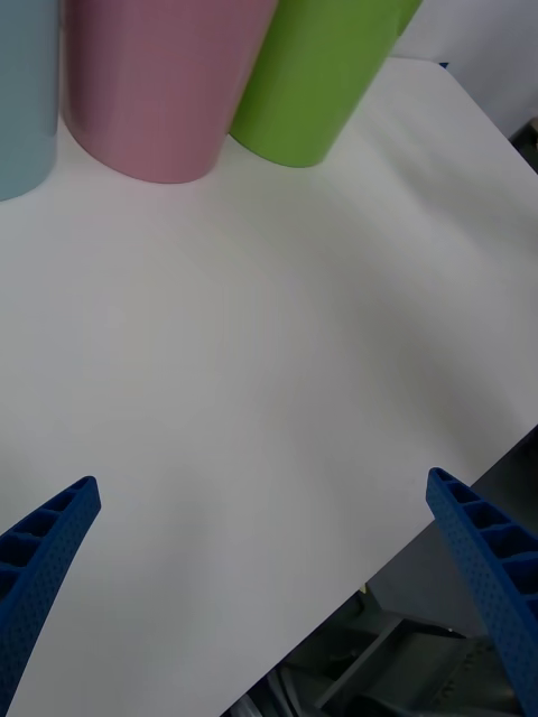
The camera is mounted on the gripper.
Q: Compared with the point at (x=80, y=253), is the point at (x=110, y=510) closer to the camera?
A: yes
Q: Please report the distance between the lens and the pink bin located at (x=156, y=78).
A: 31.6 cm or so.
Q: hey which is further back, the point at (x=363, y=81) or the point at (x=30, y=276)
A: The point at (x=363, y=81) is farther.
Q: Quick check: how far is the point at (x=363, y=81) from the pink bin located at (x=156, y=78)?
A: Estimated: 22.9 cm.
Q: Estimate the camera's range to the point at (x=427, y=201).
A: It's 59.0 cm away.
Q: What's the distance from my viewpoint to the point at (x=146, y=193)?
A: About 39.6 cm.
